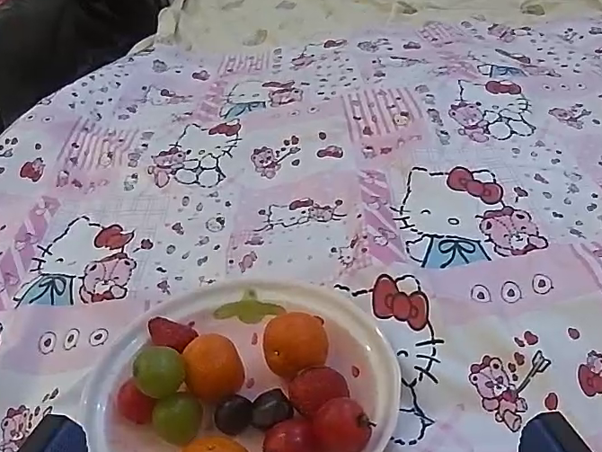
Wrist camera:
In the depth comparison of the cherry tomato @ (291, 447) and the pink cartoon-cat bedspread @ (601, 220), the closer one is the cherry tomato.
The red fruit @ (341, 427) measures 1.3in across.
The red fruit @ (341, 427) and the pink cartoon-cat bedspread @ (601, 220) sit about 10.7in from each other.
